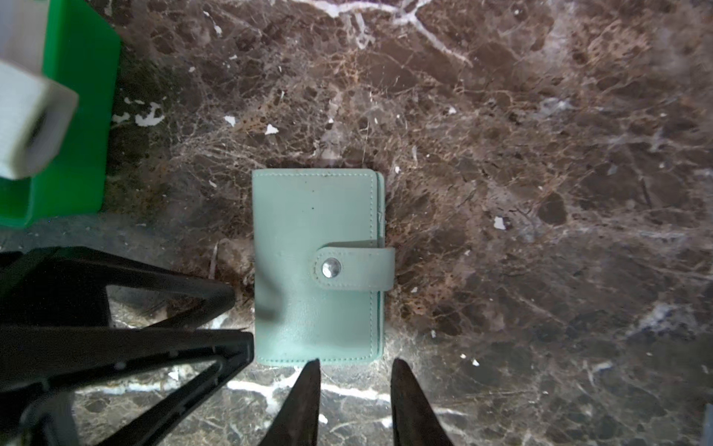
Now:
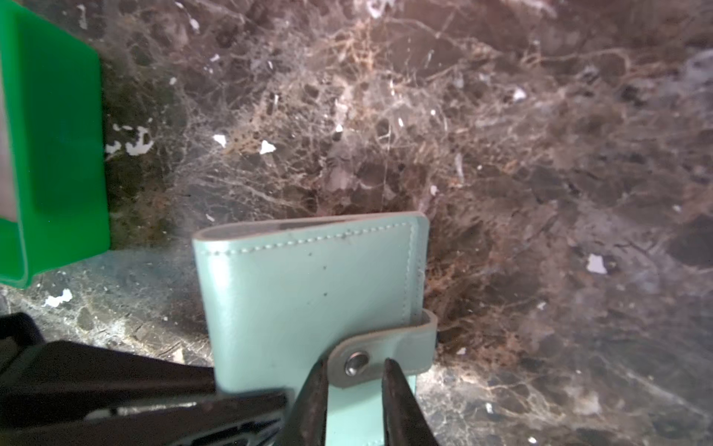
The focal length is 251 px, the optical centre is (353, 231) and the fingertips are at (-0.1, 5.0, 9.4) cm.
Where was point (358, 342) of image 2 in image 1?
[335, 251]
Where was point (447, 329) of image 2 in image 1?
[404, 273]
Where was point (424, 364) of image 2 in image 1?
[383, 282]
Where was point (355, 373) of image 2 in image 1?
[332, 276]
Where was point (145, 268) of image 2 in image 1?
[137, 229]
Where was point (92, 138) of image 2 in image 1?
[103, 107]
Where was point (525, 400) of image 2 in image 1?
[457, 324]
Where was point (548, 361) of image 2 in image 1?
[472, 293]
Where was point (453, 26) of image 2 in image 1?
[412, 62]
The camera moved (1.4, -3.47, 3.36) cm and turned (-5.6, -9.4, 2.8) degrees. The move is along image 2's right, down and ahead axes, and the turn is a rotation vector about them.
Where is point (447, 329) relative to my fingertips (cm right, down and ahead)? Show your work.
Match in image 1: (404, 273)
Lens distortion: small
Without the rotation = (404, 273) rotated by (5.6, 9.4, -2.8) degrees = (449, 246)
Shift in y = 246 - 329 = -83 px
Pixels from centre = 246 - 231 = 15 px
Depth = (focal length * move down - pixels from centre * move ahead) / shift = (251 * (-3.47) - 15 * 3.36) / (-83) = (-870.97 - 50.4) / (-83) = -921.37 / (-83) = 11.1 cm
Right of the camera ~ 4.2 cm
Down from the camera ~ 4.1 cm
From the fingertips = (right, down, depth) - fingertips = (4.2, 4.1, 11.1) - (-0.1, 5.0, 9.4) = (4.3, -0.9, 1.7) cm
Would the fingertips close on that exact spot? no
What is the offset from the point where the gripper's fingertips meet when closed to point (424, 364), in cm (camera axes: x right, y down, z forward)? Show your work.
Match in image 1: (383, 282)
Lens distortion: small
Without the rotation = (383, 282) rotated by (5.6, 9.4, -2.8) degrees = (427, 256)
Shift in y = 256 - 364 = -108 px
Pixels from centre = 256 - 231 = 25 px
Depth = (focal length * move down - pixels from centre * move ahead) / shift = (251 * (-3.47) - 25 * 3.36) / (-108) = (-870.97 - 84) / (-108) = -954.97 / (-108) = 8.8 cm
Right of the camera ~ 2.5 cm
Down from the camera ~ 4.4 cm
From the fingertips = (right, down, depth) - fingertips = (2.5, 4.4, 8.8) - (-0.1, 5.0, 9.4) = (2.6, -0.6, -0.6) cm
Would the fingertips close on that exact spot? maybe
